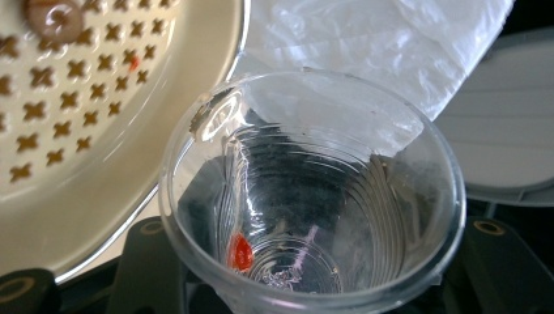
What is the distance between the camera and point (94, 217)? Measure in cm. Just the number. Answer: 11.3
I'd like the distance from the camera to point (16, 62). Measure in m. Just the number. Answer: 0.081
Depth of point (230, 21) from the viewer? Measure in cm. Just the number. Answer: 13.0
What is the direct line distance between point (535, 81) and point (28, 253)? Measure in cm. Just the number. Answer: 40.8
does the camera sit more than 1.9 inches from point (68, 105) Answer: Yep
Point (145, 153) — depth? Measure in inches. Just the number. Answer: 5.1
